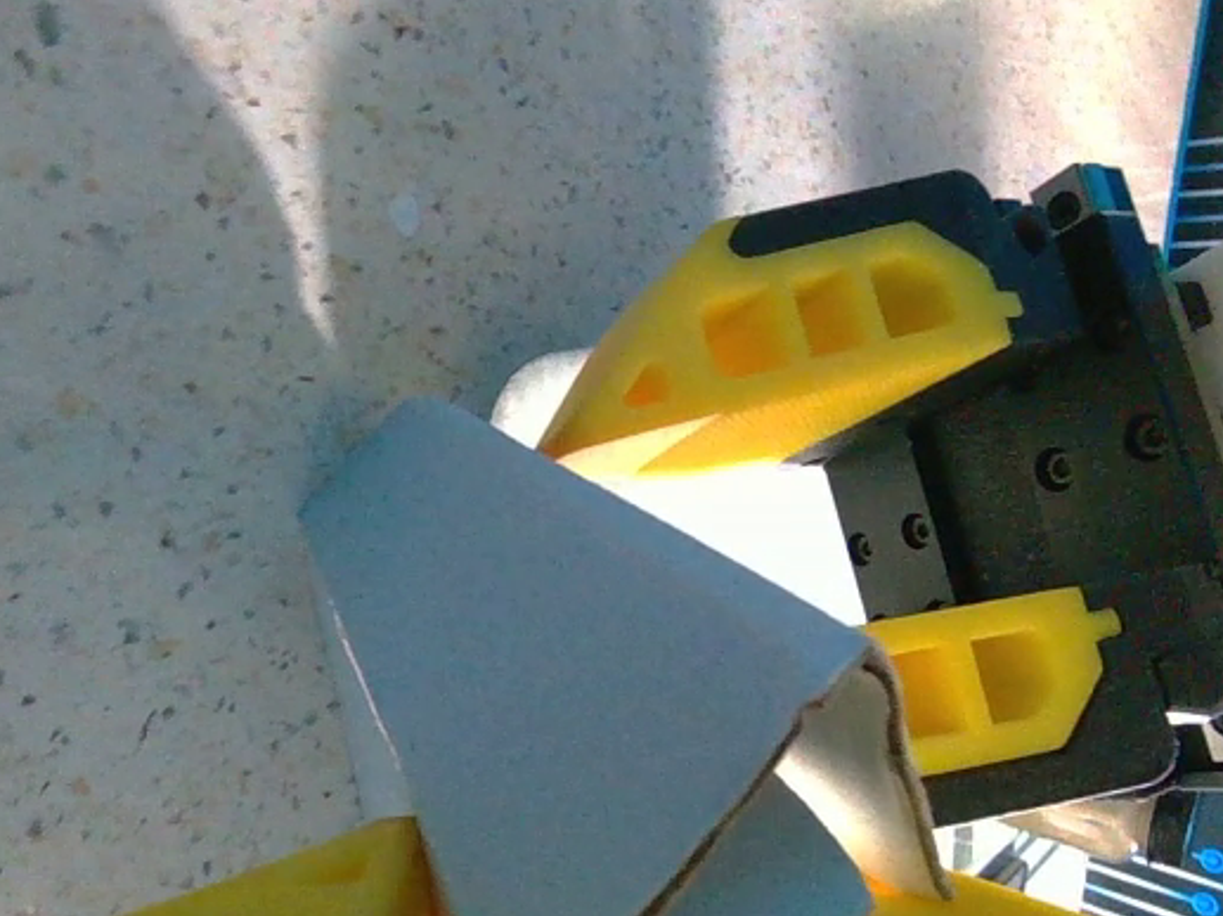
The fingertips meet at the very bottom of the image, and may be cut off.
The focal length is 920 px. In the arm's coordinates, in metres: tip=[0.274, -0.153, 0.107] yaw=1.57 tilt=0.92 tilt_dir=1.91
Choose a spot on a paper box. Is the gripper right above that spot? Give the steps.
Paper box: at (554, 732)
Going straight down, the gripper lands at: (169, 670)
Error right in the image: about -0.016 m, after correcting for the viewing angle (in raw pixels, the point is right of the landing spot)
Error up in the image: about 0.023 m, after correcting for the viewing angle (in raw pixels, the point is below the landing spot)
Image right, in the arm's axes = (cos(yaw), sin(yaw)) = (cos(1.57), sin(1.57)) = (0.001, 1.000)
Image up, in the arm's axes = (-sin(yaw), cos(yaw)) = (-1.000, 0.001)
Move = error right * image right + error up * image up = -0.016 * (0.001, 1.000) + 0.023 * (-1.000, 0.001) = (-0.023, -0.016) m
Target = tip + move = (0.274, -0.153) + (-0.023, -0.016) = (0.251, -0.169) m
Length of the move = sqrt((-0.023)^2 + (-0.016)^2) = 0.028 m
Lined up (within 0.02 m)? 0.028 >= 0.02, so no
